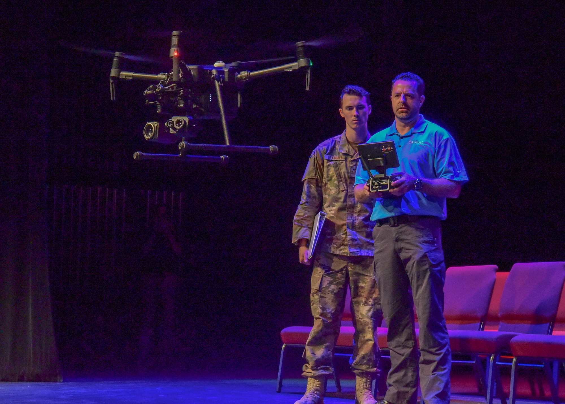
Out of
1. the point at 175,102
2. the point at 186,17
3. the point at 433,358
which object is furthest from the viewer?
the point at 186,17

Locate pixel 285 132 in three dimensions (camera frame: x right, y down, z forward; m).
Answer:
(0.03, -0.58, 11.24)

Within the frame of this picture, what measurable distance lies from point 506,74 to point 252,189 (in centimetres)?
265

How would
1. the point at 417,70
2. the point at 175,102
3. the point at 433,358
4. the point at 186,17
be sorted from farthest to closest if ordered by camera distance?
the point at 417,70 > the point at 186,17 > the point at 175,102 > the point at 433,358

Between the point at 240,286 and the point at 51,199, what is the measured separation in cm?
182

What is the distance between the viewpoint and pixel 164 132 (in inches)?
239

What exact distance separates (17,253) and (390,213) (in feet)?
14.8

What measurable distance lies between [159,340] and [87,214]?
1.17 metres

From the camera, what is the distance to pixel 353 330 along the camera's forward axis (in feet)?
25.4

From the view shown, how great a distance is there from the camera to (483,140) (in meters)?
9.77

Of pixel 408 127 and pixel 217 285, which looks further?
pixel 217 285

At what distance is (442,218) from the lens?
5.43 meters

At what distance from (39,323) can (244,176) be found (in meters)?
2.78

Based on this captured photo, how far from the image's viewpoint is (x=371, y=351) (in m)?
6.18

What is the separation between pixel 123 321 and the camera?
10531 millimetres

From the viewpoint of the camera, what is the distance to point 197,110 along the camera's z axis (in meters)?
6.05

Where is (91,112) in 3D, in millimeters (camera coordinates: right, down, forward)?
(-1497, -704, 10469)

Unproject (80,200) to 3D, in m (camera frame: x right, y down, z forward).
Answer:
(-1.58, -0.01, 10.46)

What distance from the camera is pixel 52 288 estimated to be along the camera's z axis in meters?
10.1

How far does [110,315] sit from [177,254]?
2.76 ft

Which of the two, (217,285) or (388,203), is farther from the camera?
(217,285)

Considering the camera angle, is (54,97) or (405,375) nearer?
(405,375)

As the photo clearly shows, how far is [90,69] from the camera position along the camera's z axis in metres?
10.4
